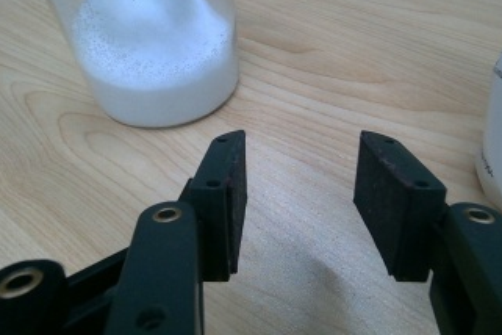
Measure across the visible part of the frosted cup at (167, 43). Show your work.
True size ≈ 7.0 cm
Edges: (69, 43), (235, 43)
Size in pixels = 235 - 69 = 166 px
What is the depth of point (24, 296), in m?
0.05
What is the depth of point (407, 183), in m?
0.07
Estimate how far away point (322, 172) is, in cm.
15.2
